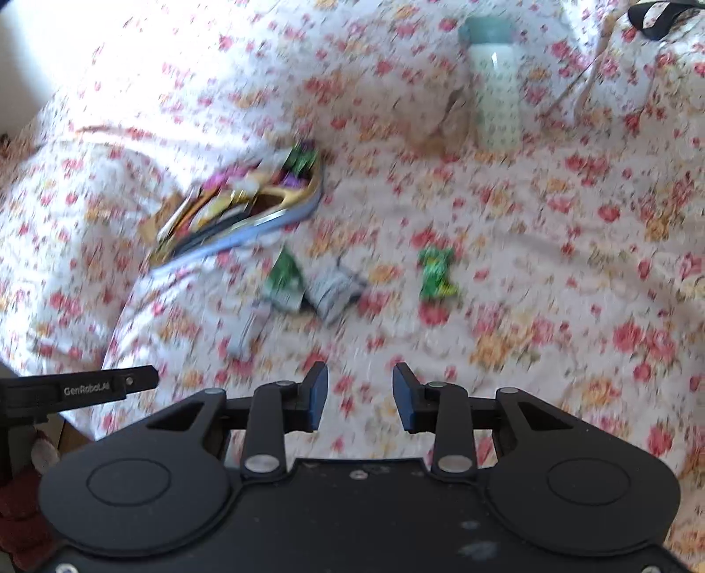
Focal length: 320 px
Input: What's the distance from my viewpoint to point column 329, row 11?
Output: Point column 329, row 11 sits about 29.7cm away.
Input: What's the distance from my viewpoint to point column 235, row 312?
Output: Point column 235, row 312 sits about 35.5cm away.
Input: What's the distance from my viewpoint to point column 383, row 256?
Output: Point column 383, row 256 sits about 33.5cm away.
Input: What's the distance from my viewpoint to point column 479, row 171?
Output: Point column 479, row 171 sits about 36.3cm away.
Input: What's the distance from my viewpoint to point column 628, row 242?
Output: Point column 628, row 242 sits about 23.8cm away.
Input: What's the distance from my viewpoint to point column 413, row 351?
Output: Point column 413, row 351 sits about 26.1cm away.
